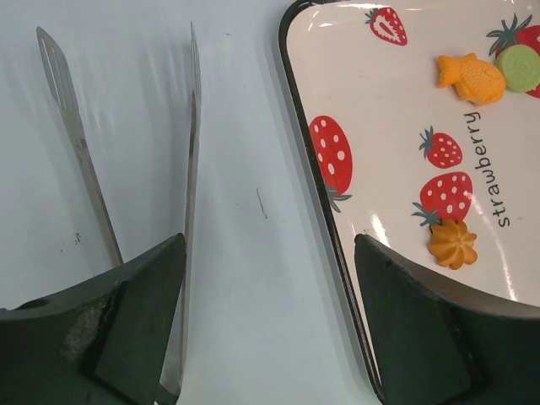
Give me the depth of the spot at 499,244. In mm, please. Roughly 288 mm.
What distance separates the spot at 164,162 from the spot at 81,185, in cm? 6.2 cm
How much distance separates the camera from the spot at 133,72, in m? 0.259 m.
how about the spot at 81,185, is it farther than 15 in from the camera no
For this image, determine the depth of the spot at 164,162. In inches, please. 10.1 in from the camera.
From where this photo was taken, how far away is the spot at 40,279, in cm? Roughly 23.4 cm from the viewpoint.
